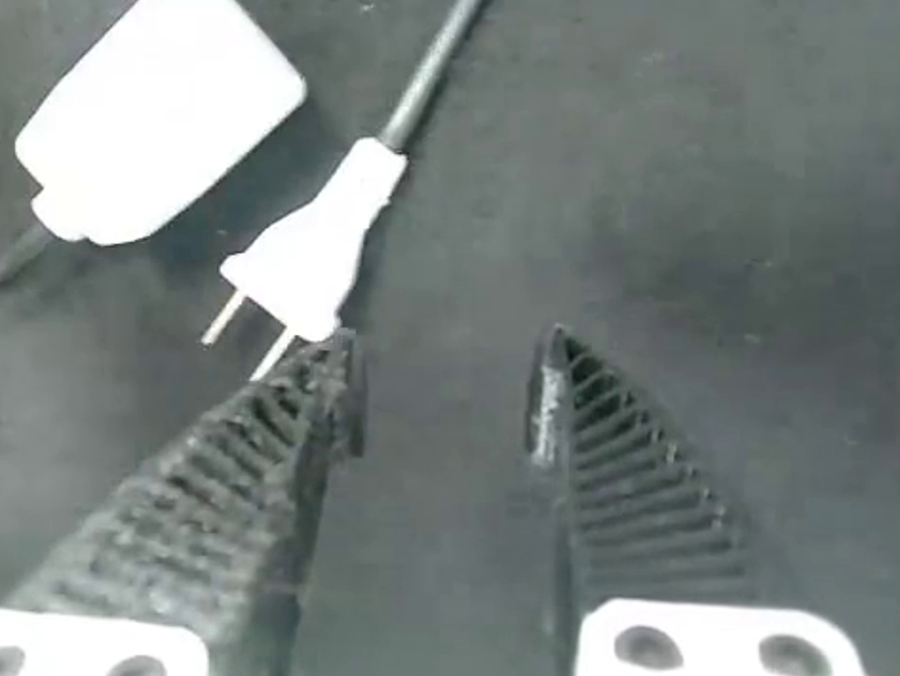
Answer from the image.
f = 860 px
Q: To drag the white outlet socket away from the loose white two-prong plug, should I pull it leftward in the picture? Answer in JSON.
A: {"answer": "yes"}
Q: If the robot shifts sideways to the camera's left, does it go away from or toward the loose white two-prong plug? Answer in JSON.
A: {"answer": "toward"}
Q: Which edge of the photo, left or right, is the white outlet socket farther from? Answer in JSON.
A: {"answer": "right"}
